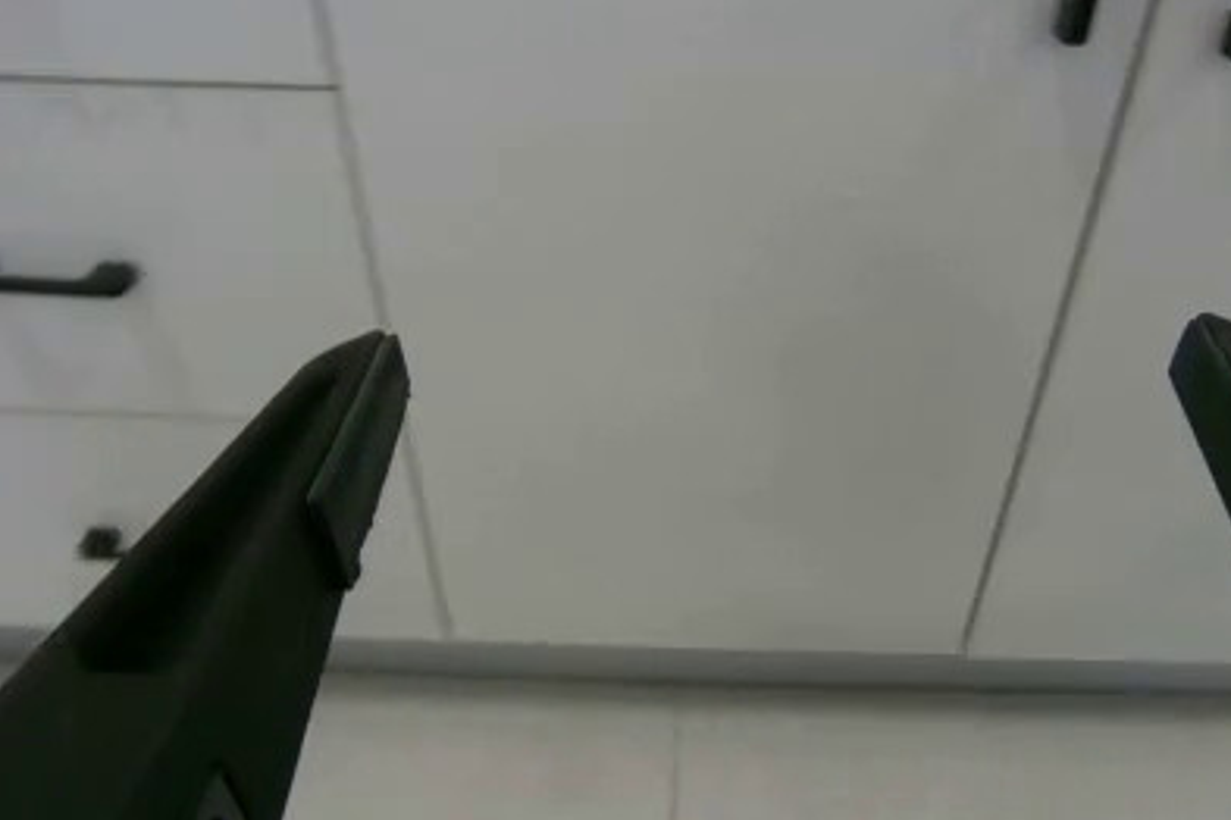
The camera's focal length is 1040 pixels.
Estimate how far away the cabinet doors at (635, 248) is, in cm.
57.8
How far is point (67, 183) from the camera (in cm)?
55.8
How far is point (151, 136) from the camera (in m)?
0.54
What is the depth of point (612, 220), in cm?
56.6
